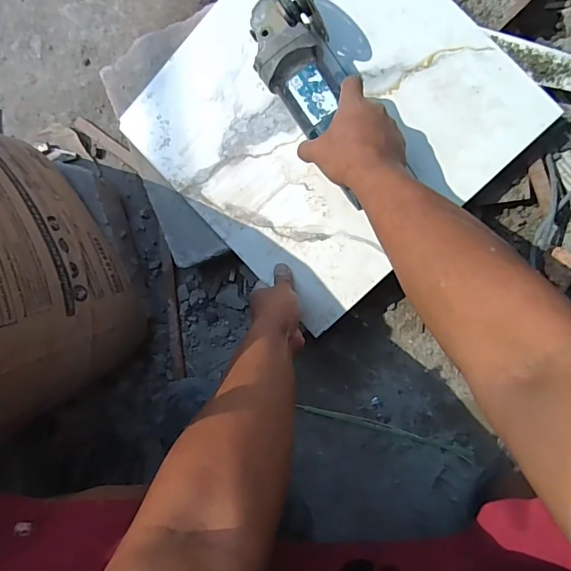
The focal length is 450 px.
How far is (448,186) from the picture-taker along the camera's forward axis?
0.53 m

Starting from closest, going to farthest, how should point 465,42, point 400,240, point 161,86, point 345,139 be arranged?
point 400,240
point 345,139
point 465,42
point 161,86

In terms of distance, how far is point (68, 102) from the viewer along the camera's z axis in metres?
0.69

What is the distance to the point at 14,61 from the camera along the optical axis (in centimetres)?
69.0

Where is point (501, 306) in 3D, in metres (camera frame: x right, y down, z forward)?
(0.139, 0.013, 0.288)

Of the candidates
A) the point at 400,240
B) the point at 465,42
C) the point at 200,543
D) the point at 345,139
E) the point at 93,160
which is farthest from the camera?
the point at 93,160

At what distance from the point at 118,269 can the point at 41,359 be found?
0.594 ft

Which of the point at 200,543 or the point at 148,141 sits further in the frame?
the point at 148,141

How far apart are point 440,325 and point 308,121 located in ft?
0.92

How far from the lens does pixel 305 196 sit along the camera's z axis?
571 millimetres

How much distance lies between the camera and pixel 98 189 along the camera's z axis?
25.07 inches

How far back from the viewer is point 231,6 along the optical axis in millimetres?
555

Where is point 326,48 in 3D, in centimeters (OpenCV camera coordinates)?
(5.0, -28.7, 53.6)

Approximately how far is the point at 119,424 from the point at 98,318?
227 millimetres

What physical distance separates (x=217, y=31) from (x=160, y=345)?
0.45 m

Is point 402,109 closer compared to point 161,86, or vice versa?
point 402,109

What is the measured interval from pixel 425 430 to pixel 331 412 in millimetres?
133

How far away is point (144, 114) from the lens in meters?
0.60

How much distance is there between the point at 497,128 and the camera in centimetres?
51.9

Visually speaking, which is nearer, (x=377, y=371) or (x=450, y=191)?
(x=450, y=191)

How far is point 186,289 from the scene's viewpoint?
2.265 ft

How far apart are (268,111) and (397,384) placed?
1.337 feet

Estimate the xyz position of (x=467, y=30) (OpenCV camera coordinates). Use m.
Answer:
(0.212, -0.296, 0.510)
